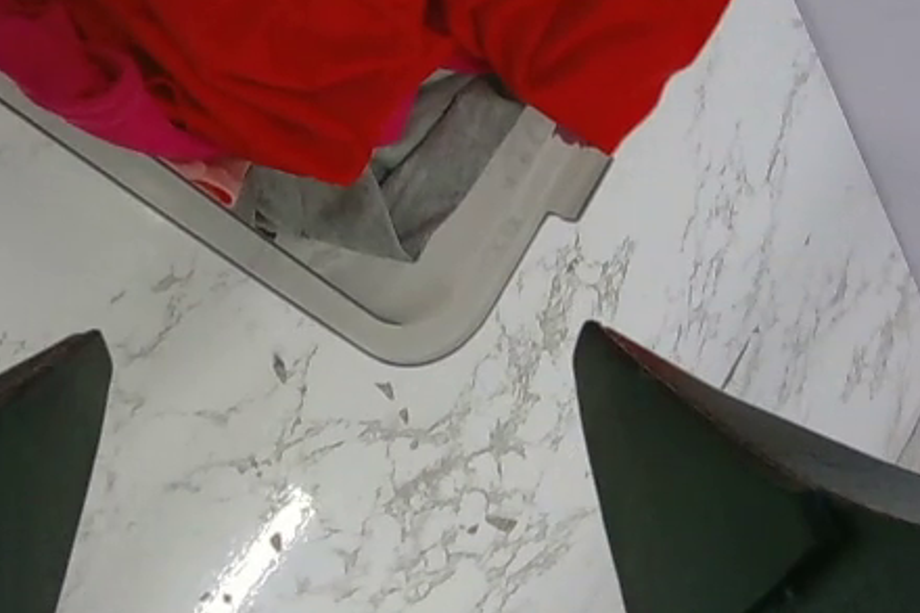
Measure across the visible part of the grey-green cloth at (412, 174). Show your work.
True span ≈ 10.8 cm
Edge pixels: (289, 236), (514, 125)
Span in the image = √((514 − 289)² + (236 − 125)²) = 251 px
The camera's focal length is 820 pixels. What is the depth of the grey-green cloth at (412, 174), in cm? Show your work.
Distance = focal length × true span / span in the image = 820 × 10.8 / 251 = 35.3 cm
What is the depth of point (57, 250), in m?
0.324
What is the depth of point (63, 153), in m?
0.319
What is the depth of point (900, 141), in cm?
60.3
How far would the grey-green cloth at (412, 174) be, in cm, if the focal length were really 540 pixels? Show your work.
Distance = focal length × true span / span in the image = 540 × 10.8 / 251 = 23.2 cm
